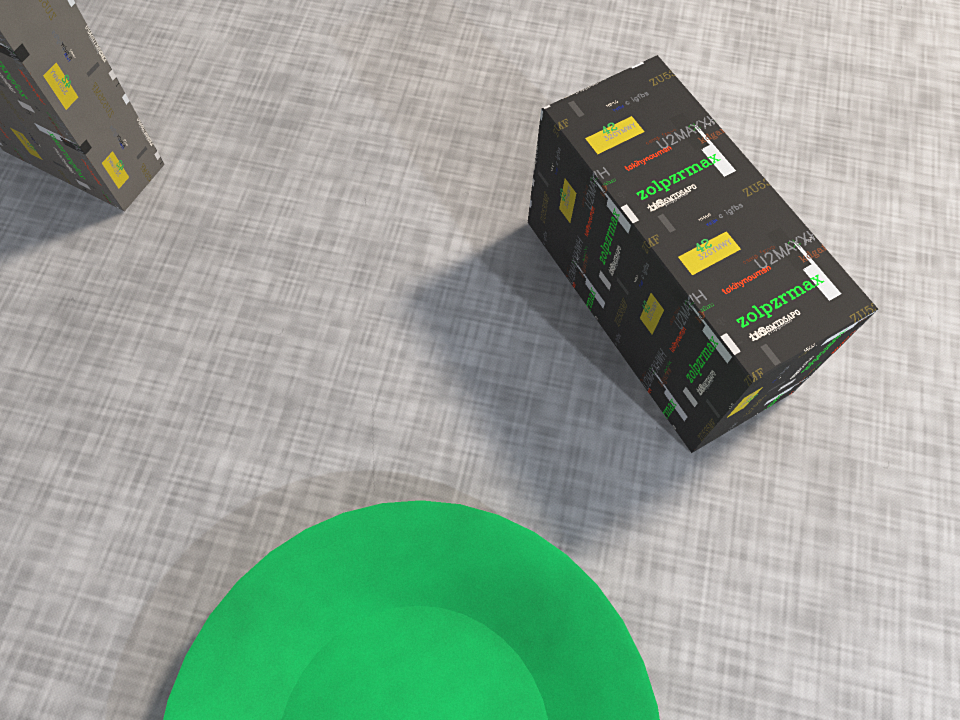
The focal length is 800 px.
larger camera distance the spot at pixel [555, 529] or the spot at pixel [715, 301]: The spot at pixel [555, 529].
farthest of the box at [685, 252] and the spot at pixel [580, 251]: The spot at pixel [580, 251].
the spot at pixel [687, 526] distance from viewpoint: 15.2 inches.
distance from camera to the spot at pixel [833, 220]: 18.0 inches.
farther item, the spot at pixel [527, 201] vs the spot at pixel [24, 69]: The spot at pixel [527, 201].
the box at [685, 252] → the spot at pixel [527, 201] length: 5.7 inches.
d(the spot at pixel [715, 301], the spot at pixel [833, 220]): 6.9 inches.
